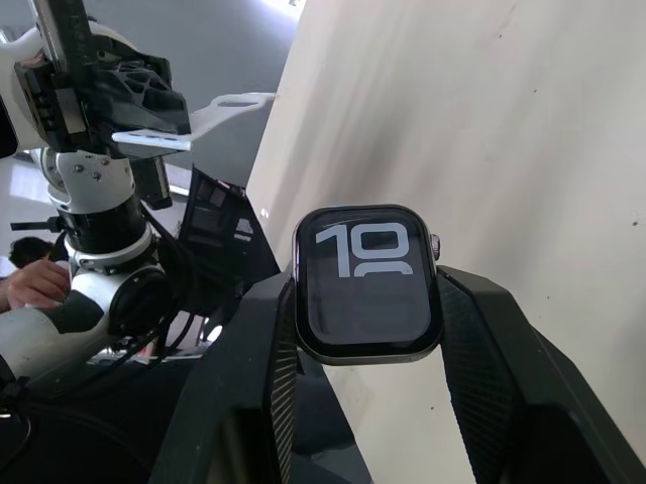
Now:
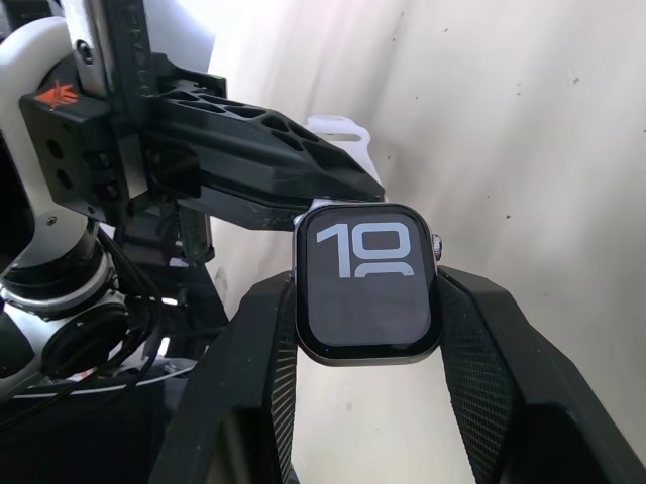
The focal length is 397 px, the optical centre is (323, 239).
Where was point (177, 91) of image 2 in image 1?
moved
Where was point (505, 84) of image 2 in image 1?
[579, 85]
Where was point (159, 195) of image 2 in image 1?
moved
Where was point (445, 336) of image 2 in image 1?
on the gripper
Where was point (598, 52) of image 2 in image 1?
out of view
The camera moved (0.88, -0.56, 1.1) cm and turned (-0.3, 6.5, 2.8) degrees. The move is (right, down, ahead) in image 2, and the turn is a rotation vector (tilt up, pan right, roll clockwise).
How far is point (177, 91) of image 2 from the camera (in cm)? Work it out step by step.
Match in image 1: it moved, so can't triangulate
Depth by eye ≈ 12.3 cm
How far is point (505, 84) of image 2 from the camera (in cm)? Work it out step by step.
Match in image 1: (579, 85)
Lens distortion: small
Corrected for the turn = (579, 85) rotated by (0.3, -6.5, -2.8) degrees = (513, 82)
Shift in x = 513 - 505 = 8 px, too small to triangulate
Depth by eye ≈ 14.4 cm
